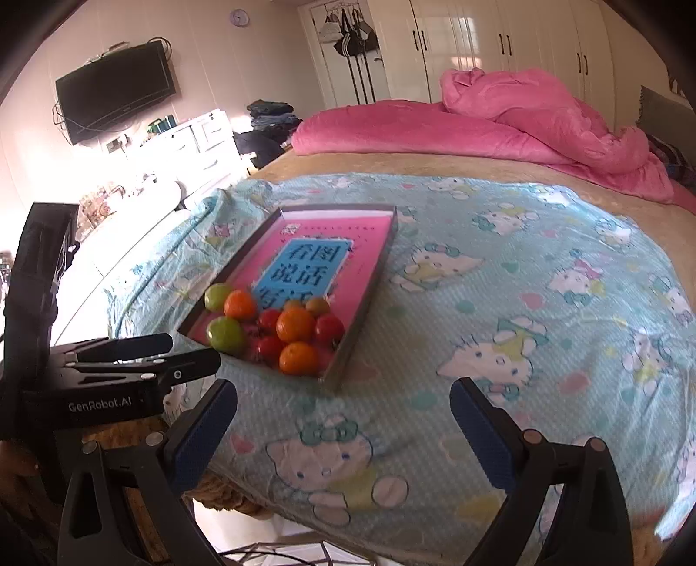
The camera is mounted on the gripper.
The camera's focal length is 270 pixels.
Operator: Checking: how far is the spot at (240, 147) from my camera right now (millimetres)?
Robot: Estimated at 1466 millimeters.
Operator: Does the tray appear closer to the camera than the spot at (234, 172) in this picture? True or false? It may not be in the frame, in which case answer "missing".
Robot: True
